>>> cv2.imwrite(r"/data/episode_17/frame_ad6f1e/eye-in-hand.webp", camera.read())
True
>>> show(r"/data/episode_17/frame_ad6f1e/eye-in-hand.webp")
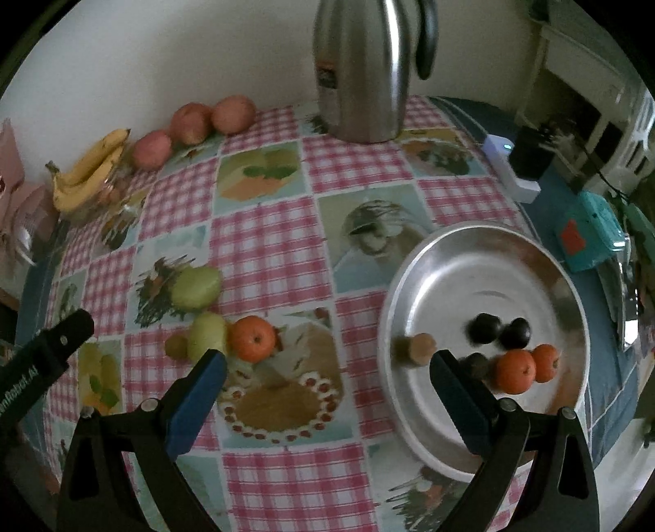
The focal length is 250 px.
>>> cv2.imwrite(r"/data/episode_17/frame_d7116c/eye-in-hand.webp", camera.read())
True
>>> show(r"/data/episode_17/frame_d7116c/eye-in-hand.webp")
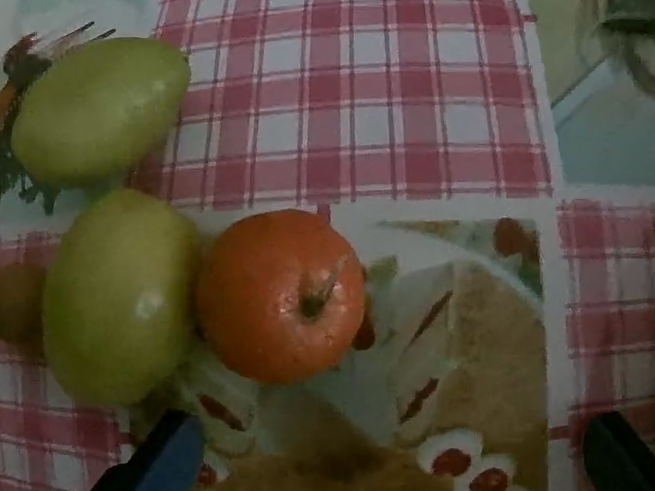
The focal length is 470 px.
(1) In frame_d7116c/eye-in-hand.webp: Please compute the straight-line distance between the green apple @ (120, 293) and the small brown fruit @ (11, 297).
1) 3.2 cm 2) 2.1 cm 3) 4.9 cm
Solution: 3
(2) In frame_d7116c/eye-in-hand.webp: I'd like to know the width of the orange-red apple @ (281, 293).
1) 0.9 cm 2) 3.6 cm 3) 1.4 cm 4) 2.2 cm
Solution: 2
